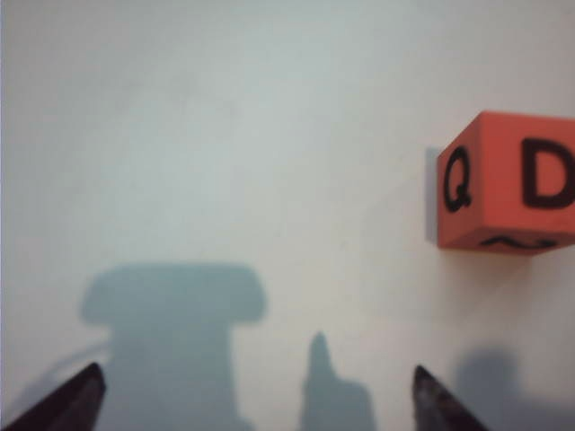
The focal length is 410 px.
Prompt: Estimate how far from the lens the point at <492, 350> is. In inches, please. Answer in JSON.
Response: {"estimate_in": 8.0}

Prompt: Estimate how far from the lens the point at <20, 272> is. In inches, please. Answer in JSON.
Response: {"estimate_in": 8.0}

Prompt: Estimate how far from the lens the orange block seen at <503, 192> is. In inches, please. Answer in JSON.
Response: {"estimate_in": 6.6}

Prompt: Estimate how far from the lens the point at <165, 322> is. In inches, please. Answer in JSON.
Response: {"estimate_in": 7.9}

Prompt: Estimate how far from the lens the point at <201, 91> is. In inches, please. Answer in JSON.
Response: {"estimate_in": 9.1}

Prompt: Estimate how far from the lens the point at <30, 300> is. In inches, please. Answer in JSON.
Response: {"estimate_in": 7.9}

